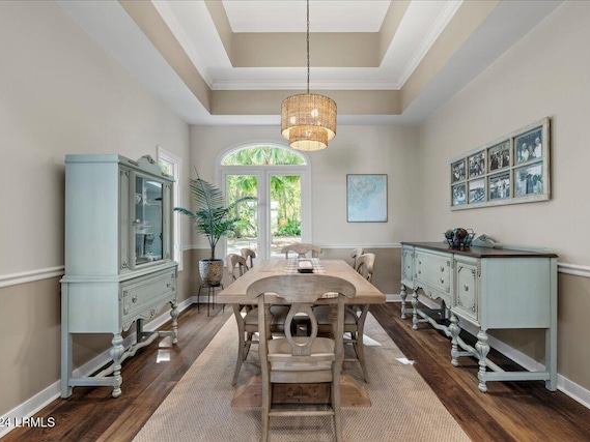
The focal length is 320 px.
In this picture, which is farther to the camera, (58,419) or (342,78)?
(342,78)

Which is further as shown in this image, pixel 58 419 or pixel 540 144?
pixel 540 144

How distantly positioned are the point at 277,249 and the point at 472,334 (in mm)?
2909

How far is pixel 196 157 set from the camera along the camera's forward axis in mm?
5039

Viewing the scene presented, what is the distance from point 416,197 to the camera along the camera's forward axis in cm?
497

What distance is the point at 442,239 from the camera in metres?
4.18

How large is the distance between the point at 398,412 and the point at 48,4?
361cm

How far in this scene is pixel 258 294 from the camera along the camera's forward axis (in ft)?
5.05

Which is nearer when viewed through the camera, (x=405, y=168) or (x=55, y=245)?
(x=55, y=245)

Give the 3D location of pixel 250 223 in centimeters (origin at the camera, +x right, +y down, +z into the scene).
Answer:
(-71, 4, 513)

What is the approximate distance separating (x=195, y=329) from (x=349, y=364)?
1.88 metres

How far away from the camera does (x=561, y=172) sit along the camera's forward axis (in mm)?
2246

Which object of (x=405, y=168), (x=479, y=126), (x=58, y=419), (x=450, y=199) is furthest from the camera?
(x=405, y=168)

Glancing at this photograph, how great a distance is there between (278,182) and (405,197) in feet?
6.68

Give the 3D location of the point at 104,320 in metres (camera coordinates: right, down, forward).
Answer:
(-1.32, 0.69, 2.24)

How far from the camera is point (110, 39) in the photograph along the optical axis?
273 centimetres

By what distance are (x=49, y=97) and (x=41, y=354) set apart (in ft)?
5.75

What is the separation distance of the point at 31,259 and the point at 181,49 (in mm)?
2541

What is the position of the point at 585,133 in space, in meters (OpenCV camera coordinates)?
(1.93, -0.58, 2.05)

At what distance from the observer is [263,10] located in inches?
145

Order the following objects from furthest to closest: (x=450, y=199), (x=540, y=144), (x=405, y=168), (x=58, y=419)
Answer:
(x=405, y=168)
(x=450, y=199)
(x=540, y=144)
(x=58, y=419)

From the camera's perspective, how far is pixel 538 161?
2.43 m

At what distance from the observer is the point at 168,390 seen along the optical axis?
2.35 meters
